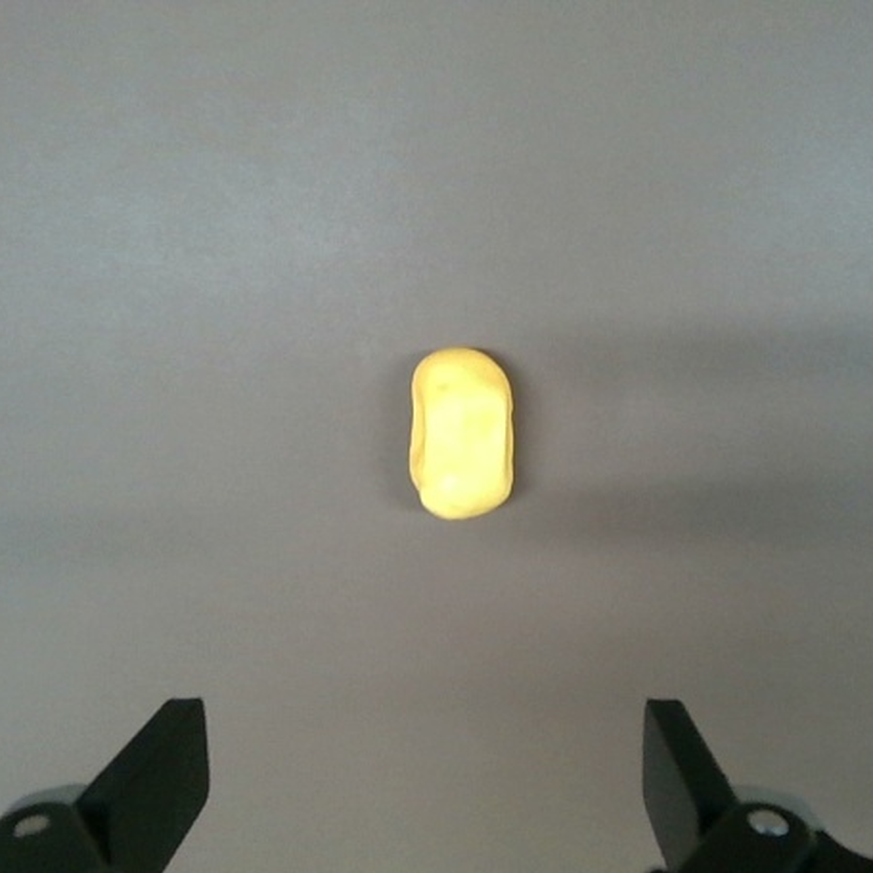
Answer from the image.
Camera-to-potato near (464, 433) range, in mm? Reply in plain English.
Approximately 366 mm.

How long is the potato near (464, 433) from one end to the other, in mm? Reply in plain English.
87 mm.

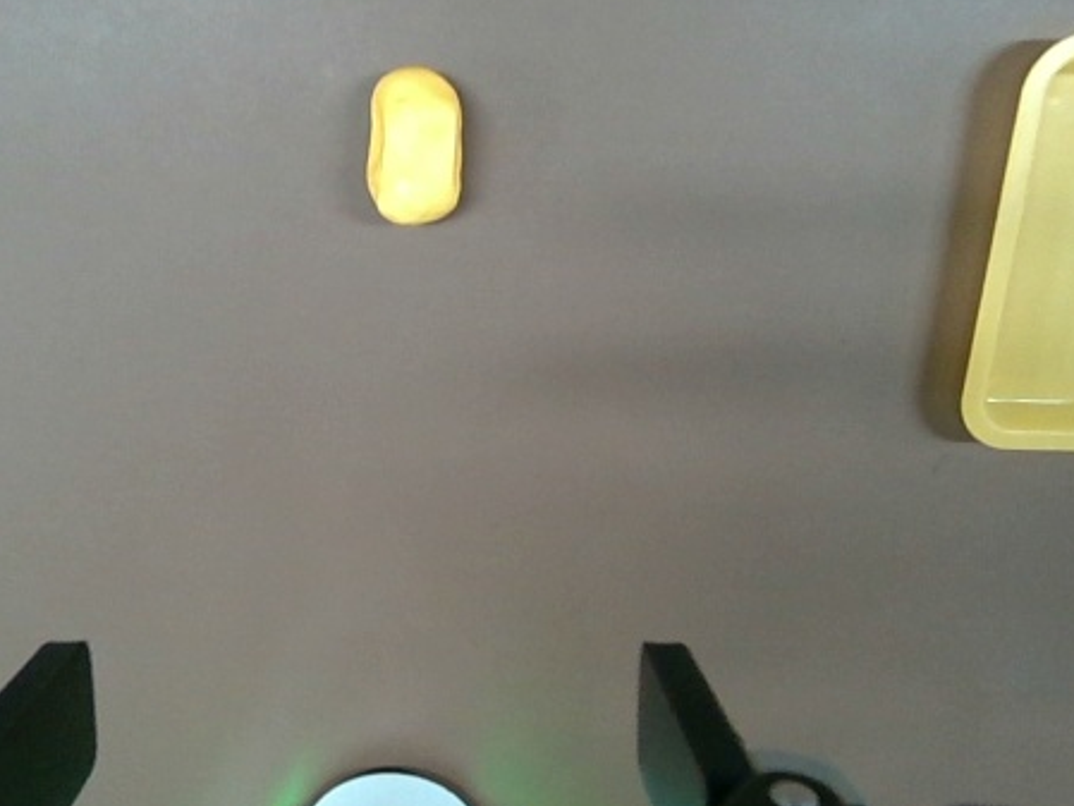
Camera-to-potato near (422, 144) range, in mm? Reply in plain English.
Approximately 526 mm.

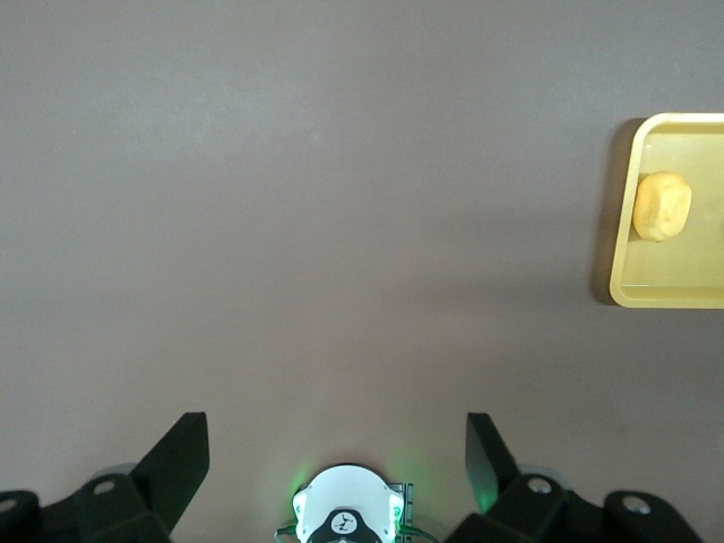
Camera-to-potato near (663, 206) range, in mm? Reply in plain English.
Approximately 565 mm.

